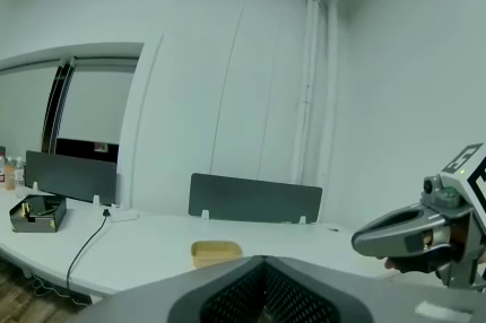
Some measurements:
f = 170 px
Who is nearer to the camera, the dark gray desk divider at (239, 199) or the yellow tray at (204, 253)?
the yellow tray
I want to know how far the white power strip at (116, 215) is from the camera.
63.5 cm
